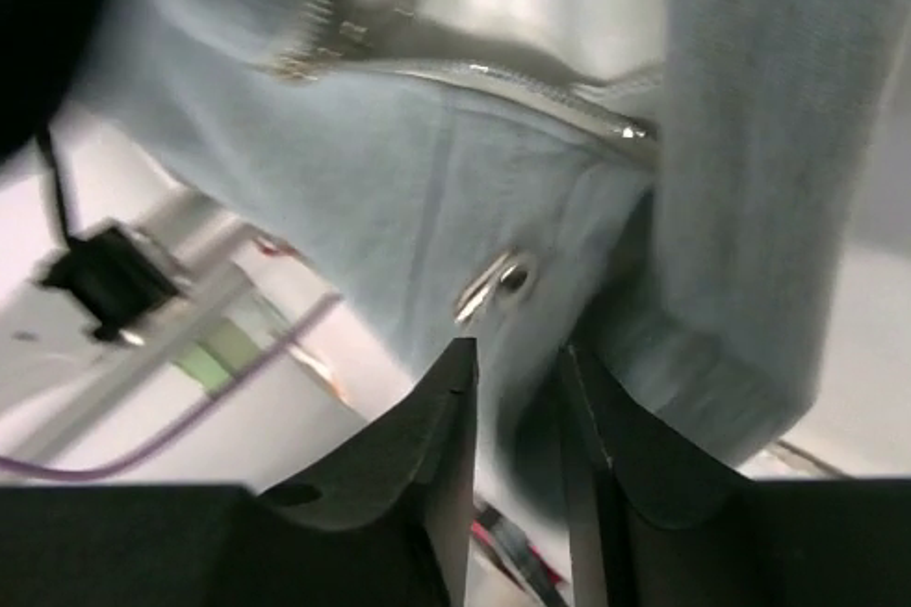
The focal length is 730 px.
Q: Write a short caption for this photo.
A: Gripper jaws at a zippered blue-grey fabric item
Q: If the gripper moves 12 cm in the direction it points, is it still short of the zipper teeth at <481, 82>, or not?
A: no
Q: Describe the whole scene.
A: Dark gripper jaws reach up from the bottom edge toward a piece of light blue-grey fabric with a metal zipper and a metal eyelet or ring. Behind it is a pale surface with blurry clutter, including a purple cable, a black object on a dark cord and something green.
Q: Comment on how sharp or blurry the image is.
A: The image is fairly soft, with noticeable blur in the background at the left and along parts of the fabric.
